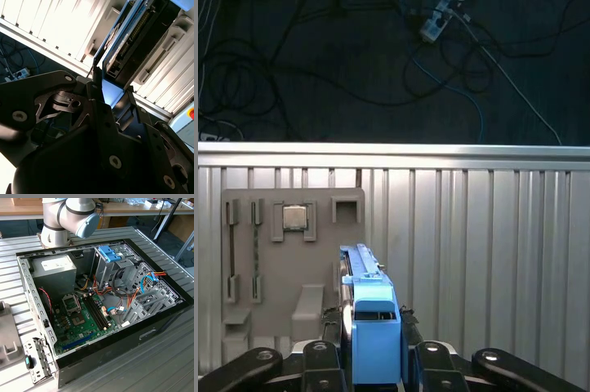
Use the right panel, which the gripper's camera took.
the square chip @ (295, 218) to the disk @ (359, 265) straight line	28.1 centimeters.
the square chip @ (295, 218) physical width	3.3 centimeters.
